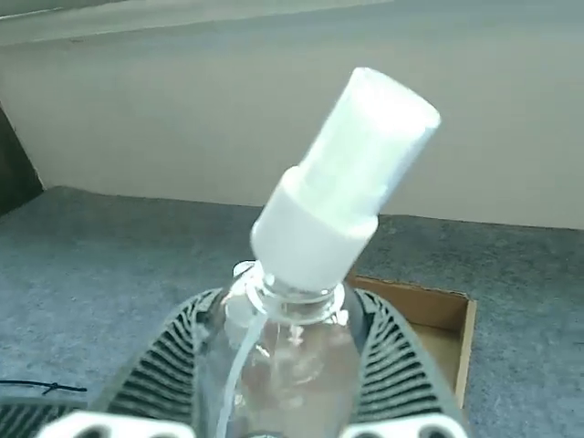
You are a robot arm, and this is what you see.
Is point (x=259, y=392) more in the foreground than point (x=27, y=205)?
Yes

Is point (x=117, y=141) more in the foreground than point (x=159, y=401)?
No

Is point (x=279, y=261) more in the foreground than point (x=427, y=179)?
Yes

